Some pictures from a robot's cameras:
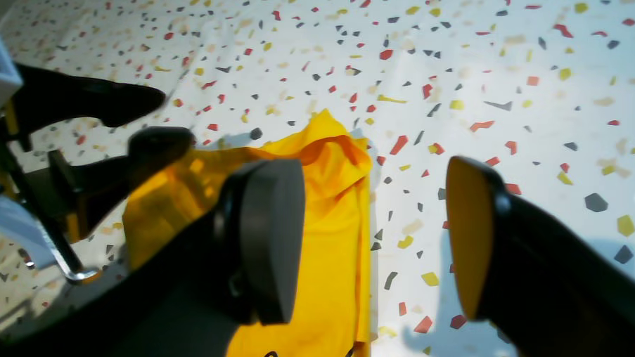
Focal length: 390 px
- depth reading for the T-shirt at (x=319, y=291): 29.2 centimetres
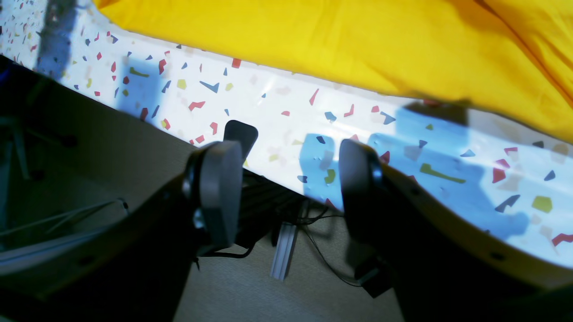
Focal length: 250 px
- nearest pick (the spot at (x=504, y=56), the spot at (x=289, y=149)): the spot at (x=504, y=56)
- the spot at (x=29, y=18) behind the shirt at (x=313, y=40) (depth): 16.1 centimetres
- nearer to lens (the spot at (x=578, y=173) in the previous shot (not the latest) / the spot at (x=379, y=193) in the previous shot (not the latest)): the spot at (x=578, y=173) in the previous shot (not the latest)
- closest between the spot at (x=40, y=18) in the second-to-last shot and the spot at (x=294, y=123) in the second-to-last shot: the spot at (x=294, y=123) in the second-to-last shot
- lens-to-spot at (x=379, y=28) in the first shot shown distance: 37.8 centimetres
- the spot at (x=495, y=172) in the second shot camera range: 17.2 centimetres
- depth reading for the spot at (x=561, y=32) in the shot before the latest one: 29.6 centimetres
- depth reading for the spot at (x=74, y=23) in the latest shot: 32.5 centimetres
